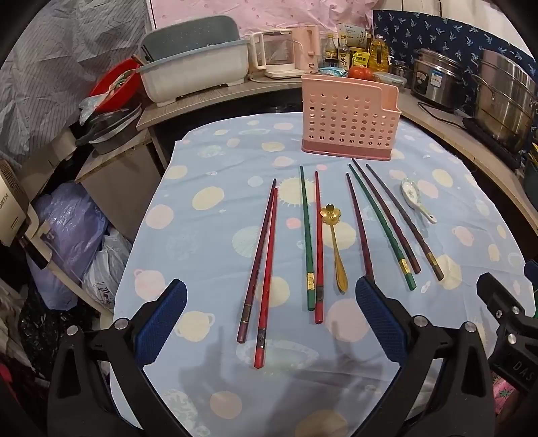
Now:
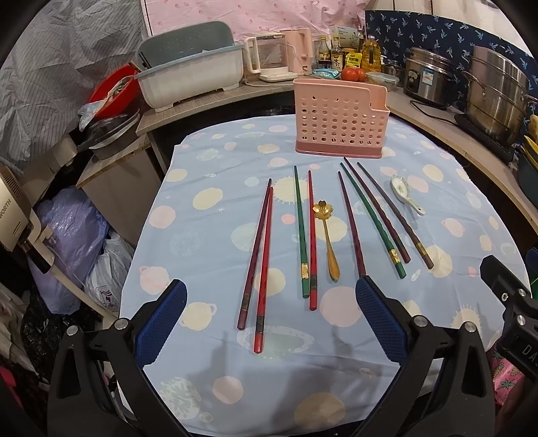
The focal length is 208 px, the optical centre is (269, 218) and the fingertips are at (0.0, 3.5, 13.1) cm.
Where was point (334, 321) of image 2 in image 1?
[340, 335]
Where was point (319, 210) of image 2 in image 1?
[327, 215]
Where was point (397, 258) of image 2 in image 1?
[407, 269]
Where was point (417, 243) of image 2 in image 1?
[428, 253]
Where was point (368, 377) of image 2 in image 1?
[372, 393]
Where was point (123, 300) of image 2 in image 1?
[116, 301]
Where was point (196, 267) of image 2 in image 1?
[194, 272]
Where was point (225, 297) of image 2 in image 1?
[224, 307]
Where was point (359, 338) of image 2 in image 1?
[366, 354]
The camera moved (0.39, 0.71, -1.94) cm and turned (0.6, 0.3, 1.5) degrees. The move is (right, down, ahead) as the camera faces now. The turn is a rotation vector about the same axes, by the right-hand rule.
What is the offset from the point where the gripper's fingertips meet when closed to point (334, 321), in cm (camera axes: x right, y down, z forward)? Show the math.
In image 1: (340, 335)
Lens distortion: too large to triangulate
Depth by eye ≈ 18.4 cm
Right of the camera ≈ 6.5 cm
Down from the camera ≈ 10.4 cm
From the fingertips = (right, down, depth) - fingertips = (6.5, 10.4, 18.4) - (0.0, 3.5, 13.1) = (6.5, 6.9, 5.3) cm
Between the fingers? no
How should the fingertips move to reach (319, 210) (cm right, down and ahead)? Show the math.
In image 1: (327, 215)
Lens distortion: small
Corrected for the turn = (327, 215) rotated by (-0.6, -0.3, -1.5) degrees = (326, 216)
Parallax in x = 326 - 319 = 7 px, too small to triangulate
Depth by eye ≈ 28.0 cm
Right of the camera ≈ 6.9 cm
Down from the camera ≈ -1.1 cm
From the fingertips = (right, down, depth) - fingertips = (6.9, -1.1, 28.0) - (0.0, 3.5, 13.1) = (6.9, -4.6, 14.9) cm
Between the fingers? no
